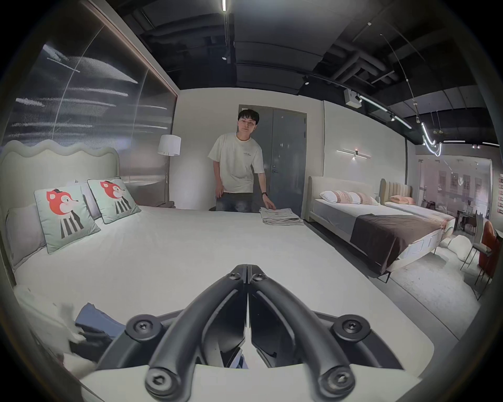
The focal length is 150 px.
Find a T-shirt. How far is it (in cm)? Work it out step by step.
Location: (236, 155)
Edges: (232, 132), (239, 192)
Span in pixels = sqrt((239 - 232)**2 + (192 - 132)**2) = 60 px
True span ~ 61.7 cm
Depth = focal length * true span / span in pixels = 150 * 61.7 / 60 = 154.2 cm
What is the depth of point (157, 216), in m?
1.036
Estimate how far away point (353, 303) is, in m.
0.317
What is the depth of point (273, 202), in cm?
298.8
